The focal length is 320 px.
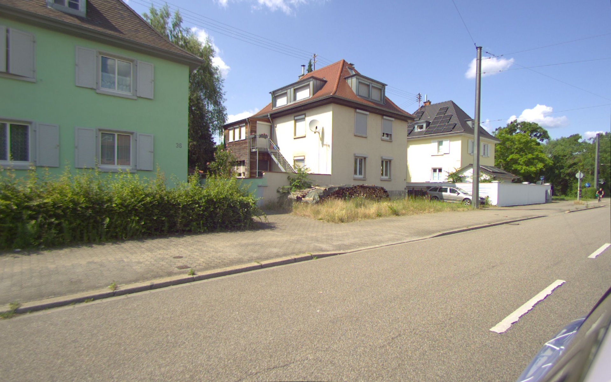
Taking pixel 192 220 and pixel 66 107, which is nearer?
pixel 192 220

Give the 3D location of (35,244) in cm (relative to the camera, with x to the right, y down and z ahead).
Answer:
(-574, 118, 683)

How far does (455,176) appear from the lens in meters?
28.7

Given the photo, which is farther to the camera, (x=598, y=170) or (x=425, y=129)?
(x=598, y=170)

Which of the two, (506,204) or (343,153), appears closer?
(343,153)

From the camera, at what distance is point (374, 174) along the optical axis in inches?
940

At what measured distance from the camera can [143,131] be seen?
44.4ft

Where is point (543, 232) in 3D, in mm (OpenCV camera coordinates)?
(8440, 1508, 11000)

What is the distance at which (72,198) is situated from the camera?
7.44m

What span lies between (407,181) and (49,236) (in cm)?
2929

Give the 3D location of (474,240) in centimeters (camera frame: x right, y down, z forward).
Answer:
(508, 149, 927)

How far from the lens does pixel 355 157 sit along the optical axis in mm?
23368

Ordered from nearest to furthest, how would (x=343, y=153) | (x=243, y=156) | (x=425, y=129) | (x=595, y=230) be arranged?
(x=595, y=230)
(x=343, y=153)
(x=243, y=156)
(x=425, y=129)

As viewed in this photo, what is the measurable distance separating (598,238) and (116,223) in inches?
542

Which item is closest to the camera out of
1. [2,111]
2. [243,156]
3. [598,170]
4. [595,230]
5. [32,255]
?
[32,255]

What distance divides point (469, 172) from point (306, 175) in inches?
663

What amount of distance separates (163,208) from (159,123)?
260 inches

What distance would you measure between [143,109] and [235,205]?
6.83 metres

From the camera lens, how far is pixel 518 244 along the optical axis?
338 inches

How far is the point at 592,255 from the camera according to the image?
726 cm

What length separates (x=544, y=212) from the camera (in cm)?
2042

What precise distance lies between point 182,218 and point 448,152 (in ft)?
105

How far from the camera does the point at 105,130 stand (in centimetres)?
1268
